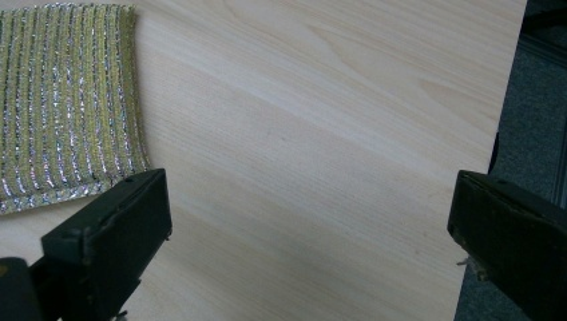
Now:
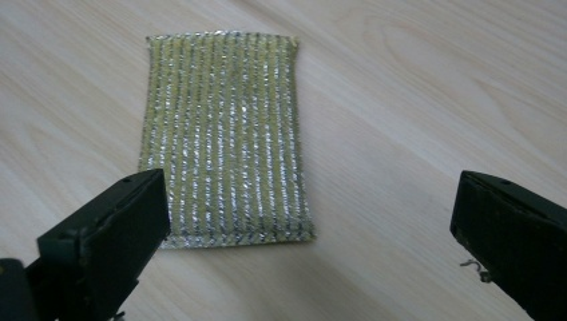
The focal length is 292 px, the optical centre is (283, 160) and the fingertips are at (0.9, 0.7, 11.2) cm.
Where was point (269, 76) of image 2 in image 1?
[96, 39]
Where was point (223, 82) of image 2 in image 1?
[46, 47]
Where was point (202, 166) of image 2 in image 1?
[24, 128]
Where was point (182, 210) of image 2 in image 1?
[3, 172]
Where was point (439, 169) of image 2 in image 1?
[276, 104]
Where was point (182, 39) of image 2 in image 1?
[3, 13]
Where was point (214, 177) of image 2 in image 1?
[37, 136]
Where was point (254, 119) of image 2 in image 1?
[80, 79]
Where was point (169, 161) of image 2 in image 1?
out of view
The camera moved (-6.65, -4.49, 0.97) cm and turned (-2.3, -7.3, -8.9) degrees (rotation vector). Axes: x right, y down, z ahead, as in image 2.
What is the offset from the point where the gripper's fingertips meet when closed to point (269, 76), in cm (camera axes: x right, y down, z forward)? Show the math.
Match in image 1: (96, 39)
Lens distortion: small
With the camera's turn undone = (96, 39) rotated by (2.3, 7.3, 8.9) degrees = (162, 10)
Disparity in x = 162 - 269 = -107 px
Pixels from centre = 162 - 283 = -121 px
Depth = (focal length * move right - pixels from centre * move ahead) / disparity = (292 * (-6.65) - (-121) * 0.97) / (-107) = (-1941.8 - (-117.37)) / (-107) = -1824.43 / (-107) = 17.1 cm
Right of the camera = (x - centre x) * depth / focal length = (269 - 283) * 17.1 / 292 = -0.8 cm
Down from the camera = (y - centre y) * depth / focal length = (76 - 160) * 17.1 / 292 = -4.9 cm
From the fingertips = (right, down, depth) - fingertips = (-0.8, -4.9, 17.1) - (0.9, 0.7, 11.2) = (-1.7, -5.6, 5.9) cm
Would closing now pinch that exact spot? no
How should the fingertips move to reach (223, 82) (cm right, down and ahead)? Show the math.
Match in image 1: (46, 47)
Lens distortion: small
With the camera's turn undone = (46, 47) rotated by (2.3, 7.3, 8.9) degrees = (118, 13)
Disparity in x = 118 - 223 = -105 px
Pixels from centre = 118 - 283 = -165 px
Depth = (focal length * move right - pixels from centre * move ahead) / disparity = (292 * (-6.65) - (-165) * 0.97) / (-105) = (-1941.8 - (-160.05)) / (-105) = -1781.75 / (-105) = 17.0 cm
Right of the camera = (x - centre x) * depth / focal length = (223 - 283) * 17.0 / 292 = -3.5 cm
Down from the camera = (y - centre y) * depth / focal length = (82 - 160) * 17.0 / 292 = -4.5 cm
From the fingertips = (right, down, depth) - fingertips = (-3.5, -4.5, 17.0) - (0.9, 0.7, 11.2) = (-4.4, -5.2, 5.8) cm
Would closing now pinch that exact spot? no
